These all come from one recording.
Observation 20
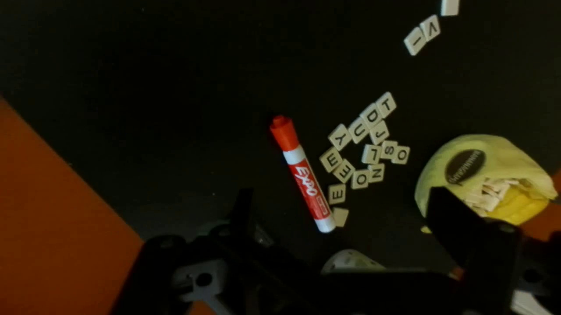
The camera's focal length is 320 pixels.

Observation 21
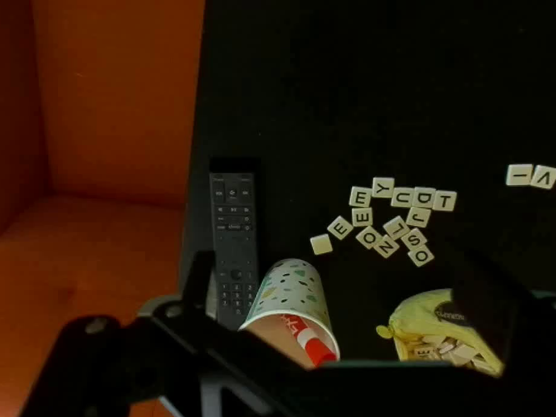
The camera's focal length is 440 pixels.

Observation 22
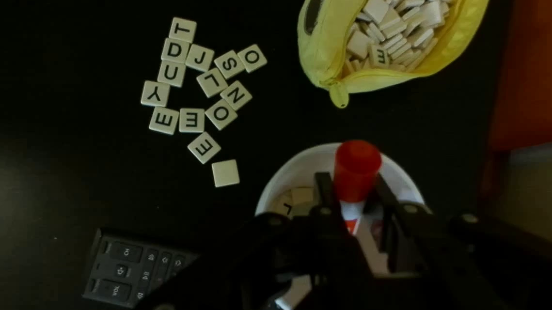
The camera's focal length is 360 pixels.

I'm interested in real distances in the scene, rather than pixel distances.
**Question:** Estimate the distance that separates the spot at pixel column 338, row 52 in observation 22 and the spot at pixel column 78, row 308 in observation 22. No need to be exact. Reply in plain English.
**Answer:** As the crow flies, the spot at pixel column 338, row 52 in observation 22 to the spot at pixel column 78, row 308 in observation 22 is 25 centimetres.

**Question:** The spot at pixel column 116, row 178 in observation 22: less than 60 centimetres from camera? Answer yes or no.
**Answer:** Yes.

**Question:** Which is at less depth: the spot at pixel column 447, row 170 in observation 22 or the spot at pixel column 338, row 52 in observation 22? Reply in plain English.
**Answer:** Looking at the spot at pixel column 447, row 170 in observation 22 and the spot at pixel column 338, row 52 in observation 22, the camera sits closer to the spot at pixel column 338, row 52 in observation 22.

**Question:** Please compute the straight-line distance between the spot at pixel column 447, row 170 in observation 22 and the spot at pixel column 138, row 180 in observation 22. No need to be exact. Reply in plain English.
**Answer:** The real-world distance between the spot at pixel column 447, row 170 in observation 22 and the spot at pixel column 138, row 180 in observation 22 is approximately 25 centimetres.

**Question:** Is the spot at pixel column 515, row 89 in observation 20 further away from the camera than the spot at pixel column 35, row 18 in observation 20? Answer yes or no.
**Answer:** Yes.

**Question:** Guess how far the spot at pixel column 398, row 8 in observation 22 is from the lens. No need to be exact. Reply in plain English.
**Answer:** Measured from the camera, the spot at pixel column 398, row 8 in observation 22 is 29 centimetres away.

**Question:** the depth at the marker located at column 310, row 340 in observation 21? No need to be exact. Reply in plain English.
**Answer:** Relative to the camera, the marker located at column 310, row 340 in observation 21 sits at a depth of 37 centimetres.

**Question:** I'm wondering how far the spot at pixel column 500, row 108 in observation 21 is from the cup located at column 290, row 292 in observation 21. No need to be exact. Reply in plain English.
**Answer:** The direct distance between the cup located at column 290, row 292 in observation 21 and the spot at pixel column 500, row 108 in observation 21 works out to 23 centimetres.

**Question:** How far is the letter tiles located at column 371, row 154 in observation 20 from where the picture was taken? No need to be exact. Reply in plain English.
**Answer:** The range from the camera to the letter tiles located at column 371, row 154 in observation 20 is 32 centimetres.

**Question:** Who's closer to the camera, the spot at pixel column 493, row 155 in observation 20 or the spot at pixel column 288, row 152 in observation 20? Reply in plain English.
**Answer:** Between the spot at pixel column 493, row 155 in observation 20 and the spot at pixel column 288, row 152 in observation 20, the lens is nearest to the spot at pixel column 288, row 152 in observation 20.

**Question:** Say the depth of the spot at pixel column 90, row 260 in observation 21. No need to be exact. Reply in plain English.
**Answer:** Looking through the camera, the spot at pixel column 90, row 260 in observation 21 is about 76 centimetres away.

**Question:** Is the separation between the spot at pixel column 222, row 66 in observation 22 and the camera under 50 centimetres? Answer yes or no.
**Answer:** Yes.

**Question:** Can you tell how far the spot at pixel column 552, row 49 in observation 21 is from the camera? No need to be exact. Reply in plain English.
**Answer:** The spot at pixel column 552, row 49 in observation 21 has a depth from the camera of 36 centimetres.

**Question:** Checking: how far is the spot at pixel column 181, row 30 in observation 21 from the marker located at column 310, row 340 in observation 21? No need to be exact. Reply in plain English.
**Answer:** A straight line from the spot at pixel column 181, row 30 in observation 21 to the marker located at column 310, row 340 in observation 21 would be 59 centimetres long.

